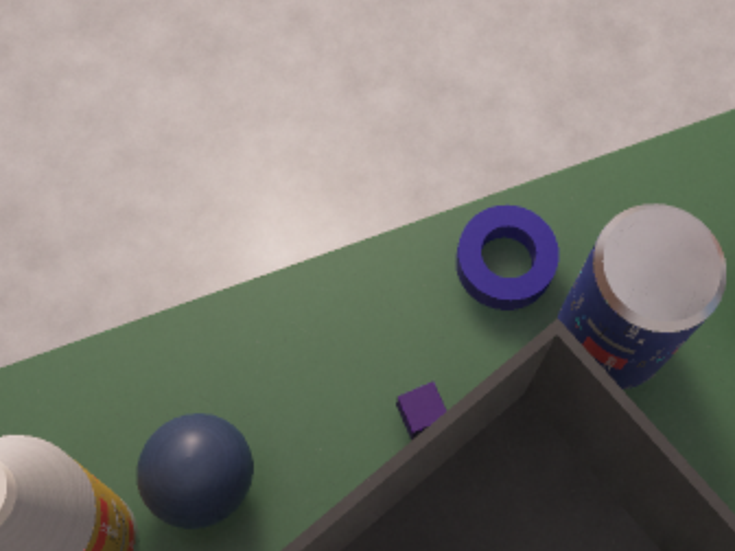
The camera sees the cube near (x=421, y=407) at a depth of 61.6 cm.
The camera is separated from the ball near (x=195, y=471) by 57.0 cm.
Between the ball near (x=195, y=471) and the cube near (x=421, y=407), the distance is 12.1 cm.
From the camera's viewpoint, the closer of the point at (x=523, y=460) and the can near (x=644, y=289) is the can near (x=644, y=289).
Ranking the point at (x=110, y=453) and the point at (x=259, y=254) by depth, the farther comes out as the point at (x=259, y=254).
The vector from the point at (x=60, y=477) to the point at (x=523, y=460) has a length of 24.9 cm.
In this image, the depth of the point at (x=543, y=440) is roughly 62.8 cm.
